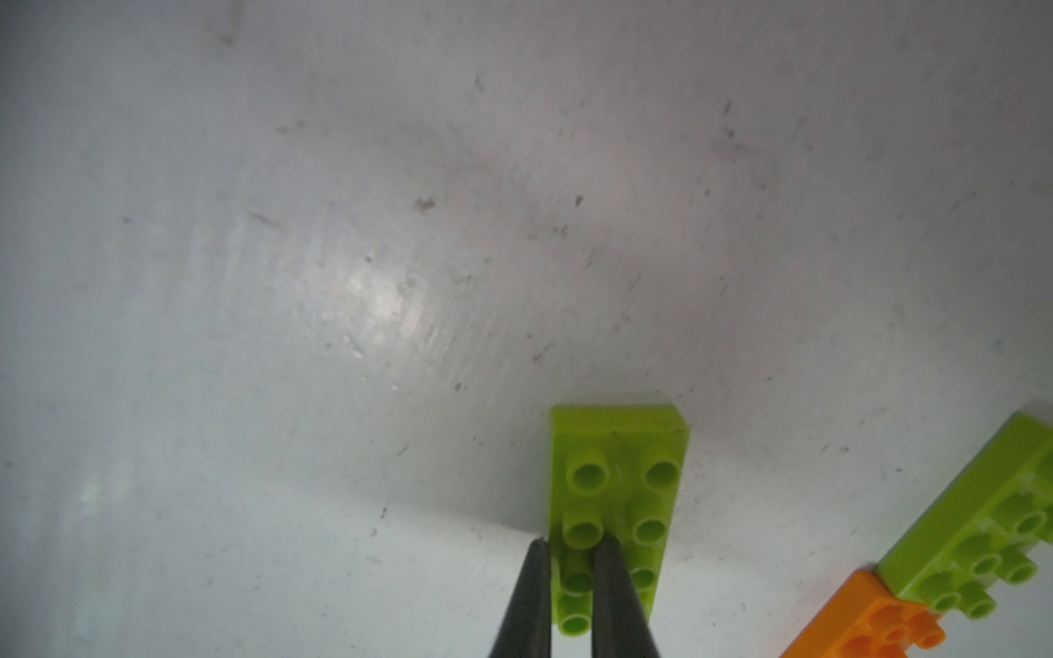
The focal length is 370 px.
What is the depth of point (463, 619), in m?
0.114
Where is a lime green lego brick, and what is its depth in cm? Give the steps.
Pixel: (620, 448)
Edges: (550, 519), (670, 521)
Size in the image = sqrt((670 - 550)^2 + (521 - 519)^2) = 120 px
Actual size ≈ 2.8 cm
Distance = focal length * actual size / size in the image = 370 * 2.8 / 120 = 8.6 cm
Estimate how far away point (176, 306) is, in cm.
6.8
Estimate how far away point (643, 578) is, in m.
0.097
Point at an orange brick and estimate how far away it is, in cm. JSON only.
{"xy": [868, 624], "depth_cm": 12.7}
